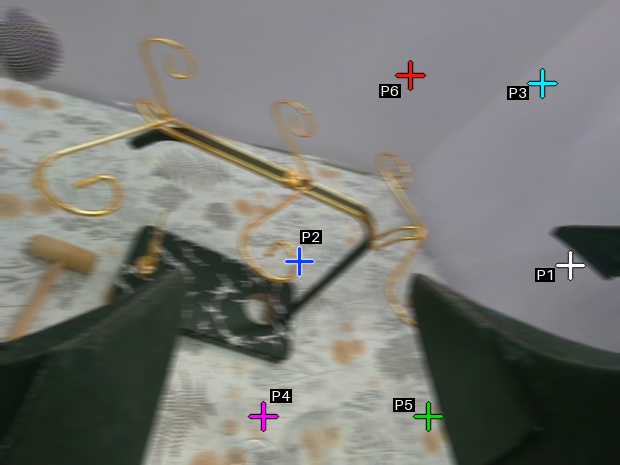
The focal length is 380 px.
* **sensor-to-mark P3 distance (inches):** 32.9
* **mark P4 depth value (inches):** 20.3
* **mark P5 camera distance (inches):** 26.9
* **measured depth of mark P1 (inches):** 29.1
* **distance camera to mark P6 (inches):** 32.0
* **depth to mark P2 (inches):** 28.3
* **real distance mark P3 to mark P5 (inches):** 29.5
